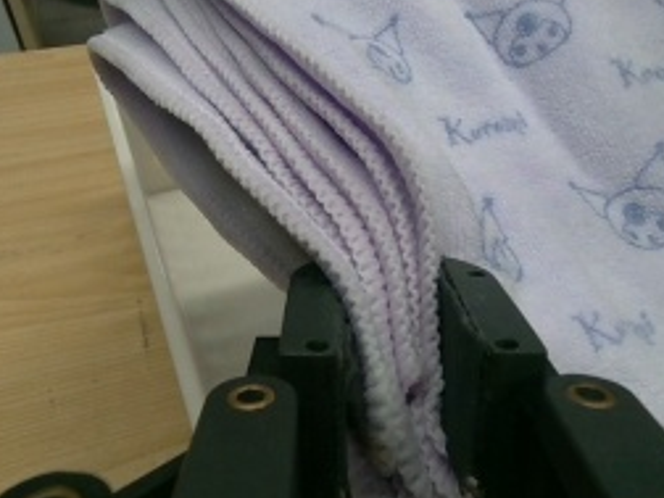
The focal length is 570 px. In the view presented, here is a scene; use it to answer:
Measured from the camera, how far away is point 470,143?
0.467 ft

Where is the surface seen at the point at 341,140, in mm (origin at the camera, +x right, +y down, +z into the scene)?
(2, -20, 110)

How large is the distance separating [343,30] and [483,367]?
97 millimetres

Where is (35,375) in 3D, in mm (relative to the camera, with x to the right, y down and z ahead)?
(-133, 57, 252)

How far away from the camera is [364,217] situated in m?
0.099

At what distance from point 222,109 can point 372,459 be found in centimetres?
6.8

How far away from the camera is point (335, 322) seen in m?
0.083

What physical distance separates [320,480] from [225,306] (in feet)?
0.697

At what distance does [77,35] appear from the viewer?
1580mm

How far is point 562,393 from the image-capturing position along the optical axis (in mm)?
69

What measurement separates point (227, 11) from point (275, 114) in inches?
1.13

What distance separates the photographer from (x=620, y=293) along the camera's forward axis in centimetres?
13.3

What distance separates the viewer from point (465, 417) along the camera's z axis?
8.3 centimetres

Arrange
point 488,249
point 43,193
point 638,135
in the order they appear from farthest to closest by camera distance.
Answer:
point 43,193 → point 638,135 → point 488,249

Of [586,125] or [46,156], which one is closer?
[586,125]

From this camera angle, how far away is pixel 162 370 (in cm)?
25.9

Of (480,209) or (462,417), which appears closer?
(462,417)

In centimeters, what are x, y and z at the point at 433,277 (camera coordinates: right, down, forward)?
(1.7, 0.5, 9.8)

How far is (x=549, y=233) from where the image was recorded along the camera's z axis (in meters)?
0.135

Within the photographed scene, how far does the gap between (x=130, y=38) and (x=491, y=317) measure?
0.096m

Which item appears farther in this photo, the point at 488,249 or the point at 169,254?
the point at 169,254

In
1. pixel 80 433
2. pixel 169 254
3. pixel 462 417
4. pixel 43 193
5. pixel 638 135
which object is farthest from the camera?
pixel 43 193

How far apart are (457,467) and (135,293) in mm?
234
